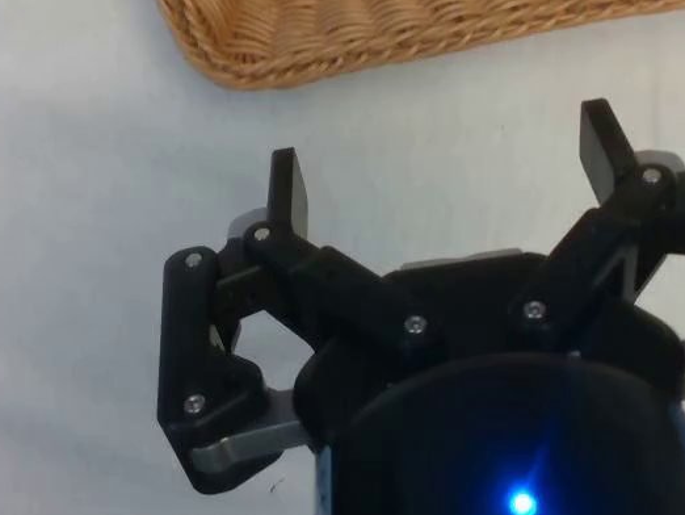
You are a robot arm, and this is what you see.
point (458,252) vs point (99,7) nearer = point (99,7)
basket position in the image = (314,19)
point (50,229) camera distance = 19.0in
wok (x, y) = not in frame
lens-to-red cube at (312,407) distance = not in view
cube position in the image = cube not visible
